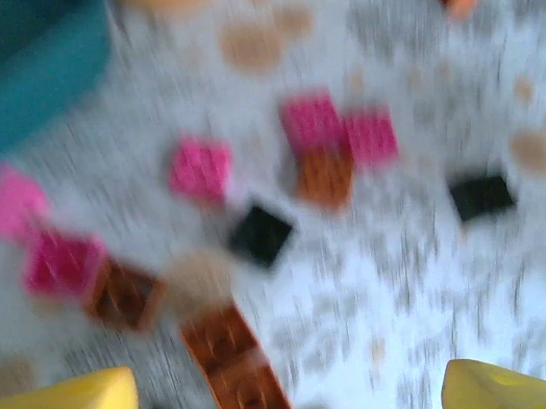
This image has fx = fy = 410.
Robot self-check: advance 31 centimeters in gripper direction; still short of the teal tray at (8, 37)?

No.

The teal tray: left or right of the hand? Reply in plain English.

Left!

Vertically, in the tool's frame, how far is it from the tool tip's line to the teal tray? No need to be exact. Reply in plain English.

Moving 7 centimeters up aligns it.

